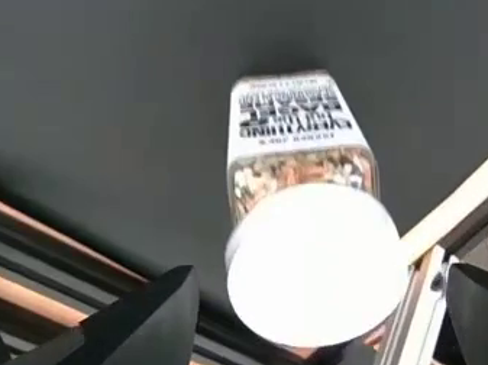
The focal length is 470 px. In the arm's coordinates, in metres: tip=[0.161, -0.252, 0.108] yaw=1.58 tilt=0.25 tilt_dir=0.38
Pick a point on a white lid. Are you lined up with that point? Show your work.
White lid: pixel (312, 262)
Where the gripper would land: (311, 269)
Offset right in the image ~ 0.001 m
Offset up in the image ~ 0.002 m
Image right, in the arm's axes = (cos(yaw), sin(yaw)) = (cos(1.58), sin(1.58)) = (-0.009, 1.000)
Image up, in the arm's axes = (-sin(yaw), cos(yaw)) = (-1.000, -0.009)
Move = offset right * image right + offset up * image up = 0.001 * (-0.009, 1.000) + 0.002 * (-1.000, -0.009) = (-0.002, 0.001) m
Target = tip + move = (0.161, -0.252) + (-0.002, 0.001) = (0.159, -0.251) m
Distance to move = sqrt((-0.002)**2 + 0.001**2) = 0.002 m
Lined up (within 0.02 m)? 0.002 < 0.02, so yes
